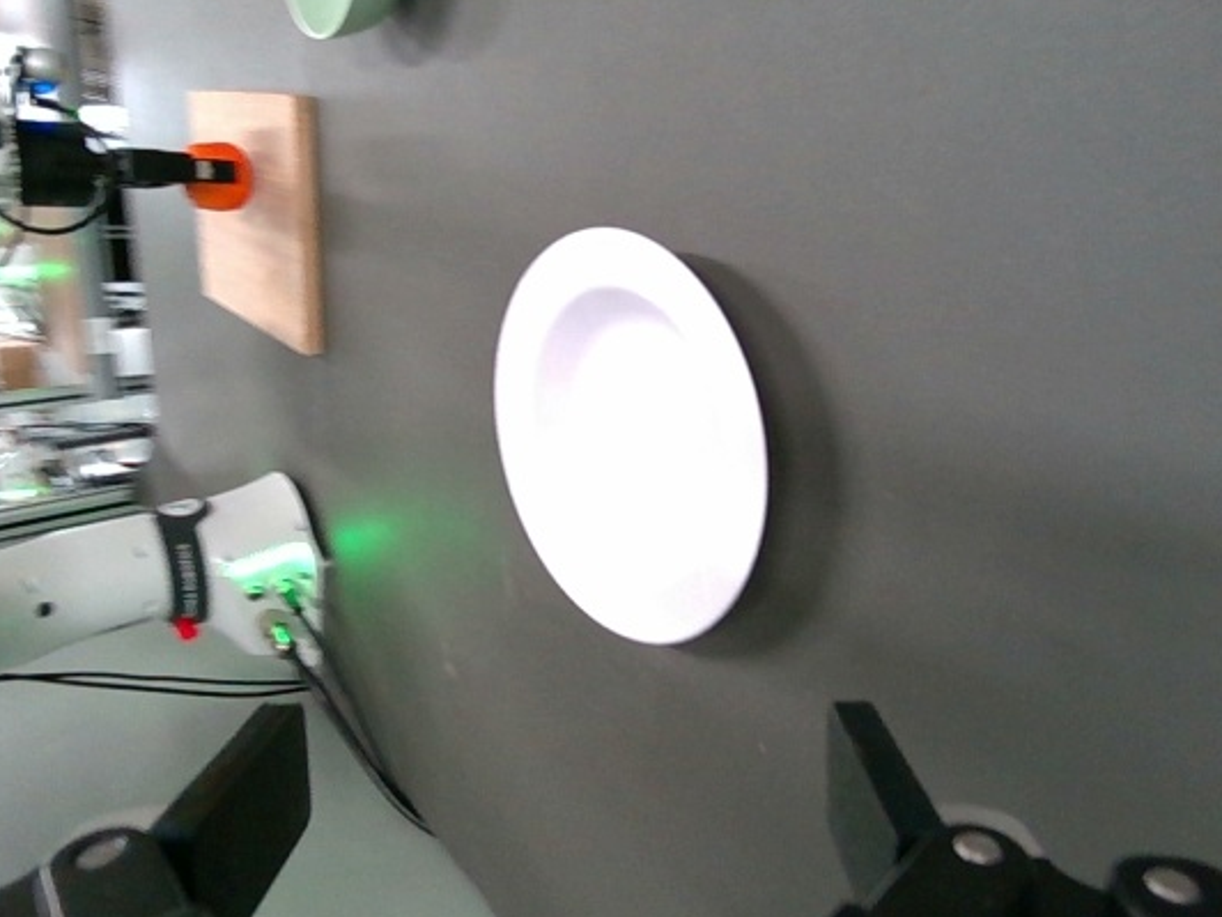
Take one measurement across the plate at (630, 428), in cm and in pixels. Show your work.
Real size: about 21.3 cm
Edges: (590, 231), (672, 641)
Apparent size = sqrt((672 - 590)^2 + (641 - 231)^2) = 418 px
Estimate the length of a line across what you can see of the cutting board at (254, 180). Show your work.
Real size: about 23.5 cm
Edges: (250, 92), (261, 326)
Apparent size = sqrt((261 - 250)^2 + (326 - 92)^2) = 234 px
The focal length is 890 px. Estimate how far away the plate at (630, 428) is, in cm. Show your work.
Distance = focal length * real size / apparent size = 890 * 21.3 / 418 = 45.4 cm
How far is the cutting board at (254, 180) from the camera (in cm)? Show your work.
Distance = focal length * real size / apparent size = 890 * 23.5 / 234 = 89.4 cm
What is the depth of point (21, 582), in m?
0.795
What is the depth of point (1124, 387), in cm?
29.8
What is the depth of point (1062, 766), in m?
0.335
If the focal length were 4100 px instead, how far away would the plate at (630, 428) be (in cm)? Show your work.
Distance = focal length * real size / apparent size = 4100 * 21.3 / 418 = 208.9 cm
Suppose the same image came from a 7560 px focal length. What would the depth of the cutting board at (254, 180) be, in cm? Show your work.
Distance = focal length * real size / apparent size = 7560 * 23.5 / 234 = 759.2 cm
